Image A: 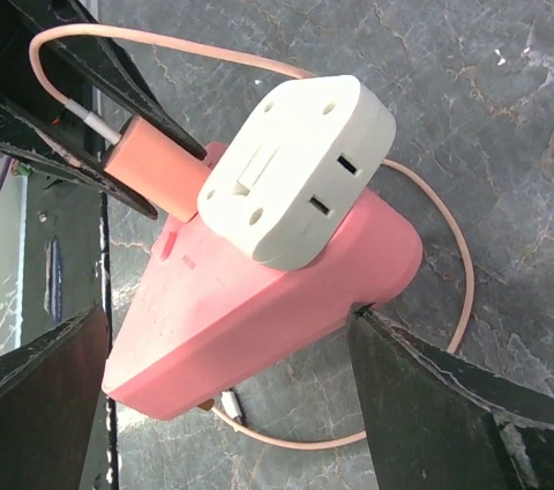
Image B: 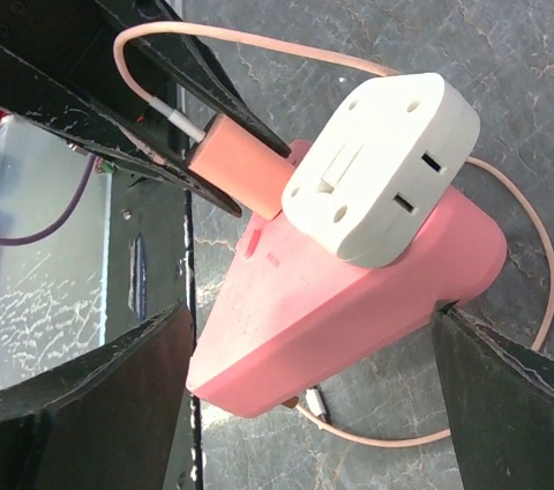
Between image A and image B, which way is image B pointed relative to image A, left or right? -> left
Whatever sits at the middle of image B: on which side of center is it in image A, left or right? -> left
